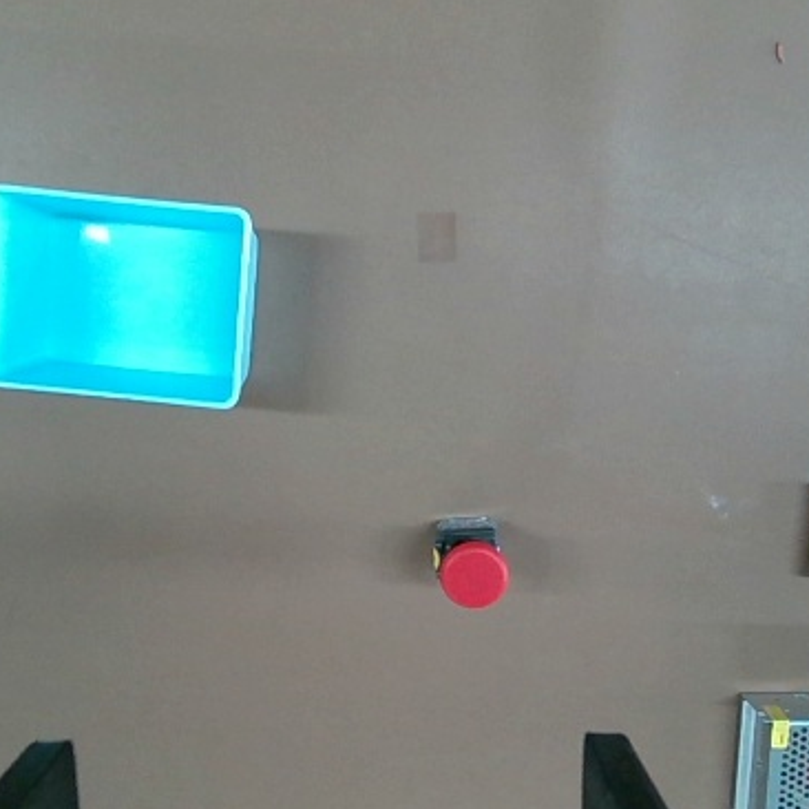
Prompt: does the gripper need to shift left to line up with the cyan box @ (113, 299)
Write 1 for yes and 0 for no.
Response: 1

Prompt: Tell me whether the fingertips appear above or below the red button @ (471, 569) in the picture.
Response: below

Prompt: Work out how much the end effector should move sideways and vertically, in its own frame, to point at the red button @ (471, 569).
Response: right 56 mm and down 41 mm

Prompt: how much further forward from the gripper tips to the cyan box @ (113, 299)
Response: 378 mm

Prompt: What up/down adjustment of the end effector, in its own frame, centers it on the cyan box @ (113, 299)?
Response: up 113 mm

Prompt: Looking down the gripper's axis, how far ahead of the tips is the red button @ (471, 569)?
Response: 315 mm

